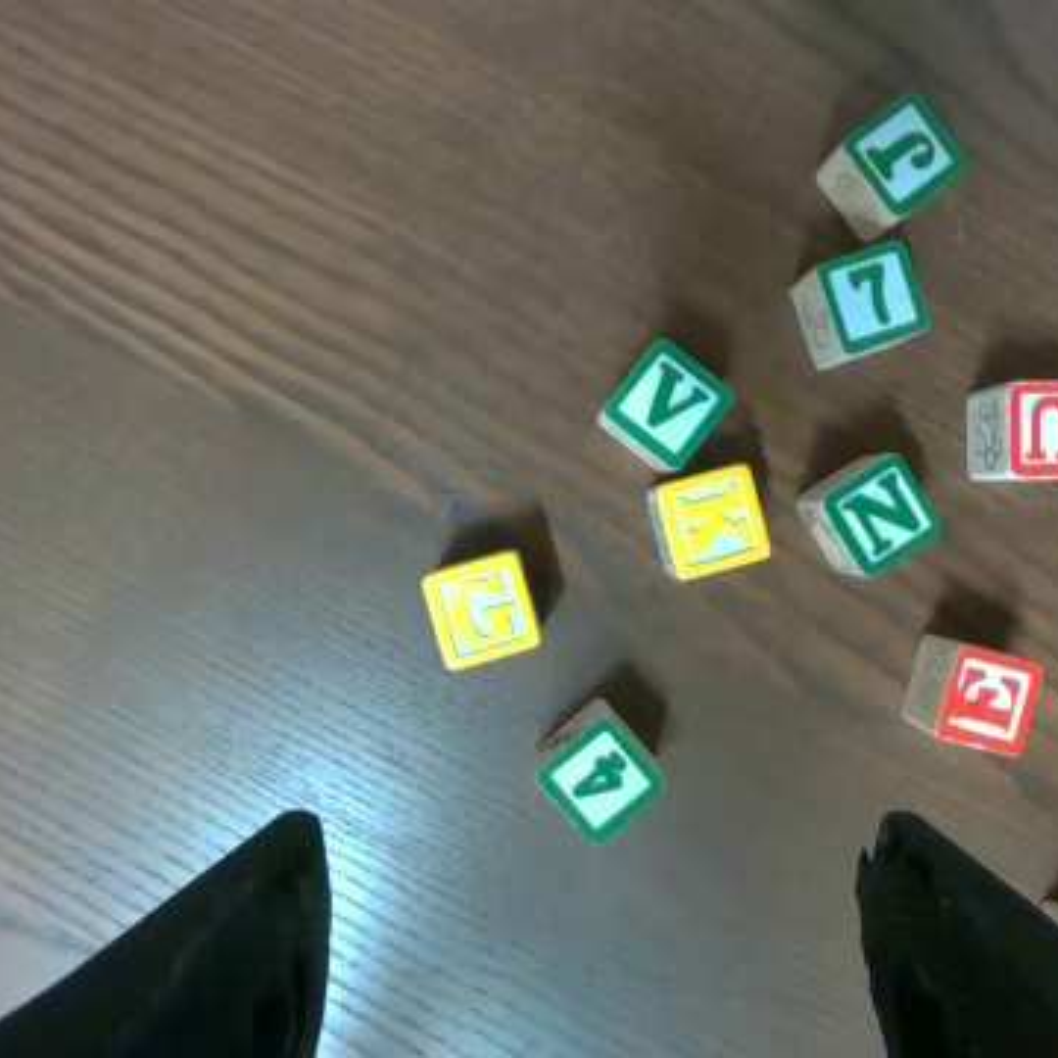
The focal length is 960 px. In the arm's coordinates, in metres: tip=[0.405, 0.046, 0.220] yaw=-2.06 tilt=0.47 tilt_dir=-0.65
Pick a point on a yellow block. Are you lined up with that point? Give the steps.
Yellow block: pixel (480, 603)
Where the gripper would land: (533, 645)
Error right in the image ≈ -0.016 m
Error up in the image ≈ 0.012 m
Image right, in the arm's axes = (cos(yaw), sin(yaw)) = (cos(-2.06), sin(-2.06)) = (-0.470, -0.883)
Image up, in the arm's axes = (-sin(yaw), cos(yaw)) = (0.883, -0.470)
Move = error right · image right + error up · image up = -0.016 · (-0.470, -0.883) + 0.012 · (0.883, -0.470) = (0.018, 0.008) m
Target = tip + move = (0.405, 0.046) + (0.018, 0.008) = (0.423, 0.054) m
Distance to move = √(0.018² + 0.008²) = 0.01970 m
Lined up (within 0.02 m)? 0.01970 < 0.02, so yes
